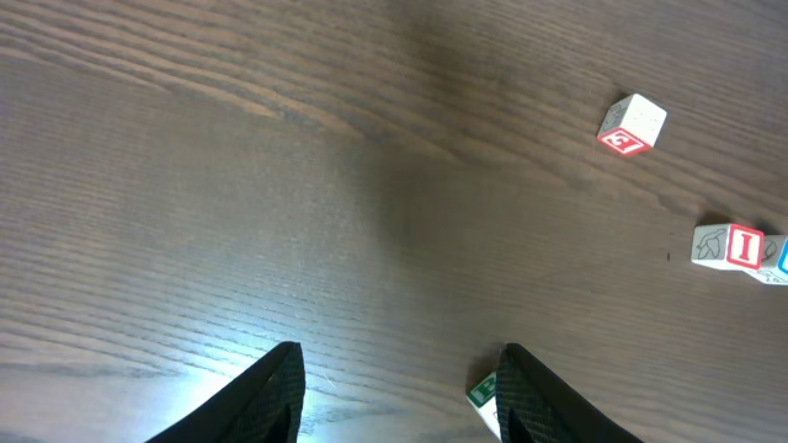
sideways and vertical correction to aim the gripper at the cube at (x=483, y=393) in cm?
5.8 cm right, 14.7 cm down
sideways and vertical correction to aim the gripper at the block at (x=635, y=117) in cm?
17.3 cm right, 1.4 cm up
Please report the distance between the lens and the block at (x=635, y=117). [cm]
28.7 cm
